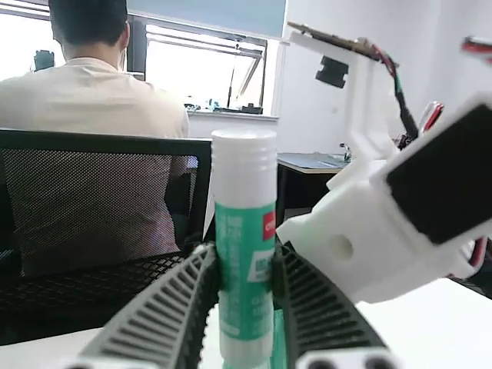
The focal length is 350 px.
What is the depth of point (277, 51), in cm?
289.7
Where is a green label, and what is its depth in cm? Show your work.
Location: (244, 230)
Edge pixels: (221, 271), (270, 271)
Apparent size = 270 − 221 = 49 px
Real size ≈ 1.7 cm
Depth = focal length × real size ÷ apparent size = 350 × 1.7 ÷ 49 = 12.1 cm
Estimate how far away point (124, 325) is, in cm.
8.7
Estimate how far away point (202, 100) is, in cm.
289.0
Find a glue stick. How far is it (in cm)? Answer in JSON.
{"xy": [243, 154], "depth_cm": 10.6}
